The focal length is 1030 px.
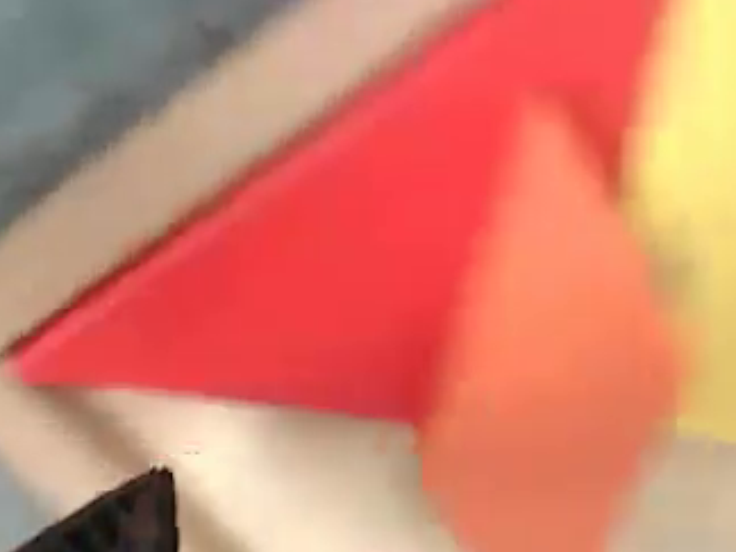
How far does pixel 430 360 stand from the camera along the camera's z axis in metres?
0.126

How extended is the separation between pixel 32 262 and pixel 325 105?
40 millimetres

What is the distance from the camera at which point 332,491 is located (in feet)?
0.481

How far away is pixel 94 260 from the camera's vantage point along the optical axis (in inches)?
4.72

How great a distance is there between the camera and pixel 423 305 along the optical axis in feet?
0.402

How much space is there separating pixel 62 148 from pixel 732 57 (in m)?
0.074

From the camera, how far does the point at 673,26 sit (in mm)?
110

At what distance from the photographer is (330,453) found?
144 millimetres

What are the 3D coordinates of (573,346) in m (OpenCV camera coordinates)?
(0.023, 0.008, 0.121)

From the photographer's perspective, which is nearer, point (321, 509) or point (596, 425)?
point (596, 425)

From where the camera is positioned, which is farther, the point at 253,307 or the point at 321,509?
the point at 321,509

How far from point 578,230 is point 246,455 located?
2.23 inches

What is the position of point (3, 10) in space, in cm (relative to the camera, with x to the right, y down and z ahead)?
(-4.1, -3.0, 11.4)

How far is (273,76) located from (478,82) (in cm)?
2.1

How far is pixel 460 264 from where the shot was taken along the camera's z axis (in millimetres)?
120

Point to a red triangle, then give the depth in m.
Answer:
[312,255], 0.118 m

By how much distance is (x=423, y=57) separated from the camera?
0.110m
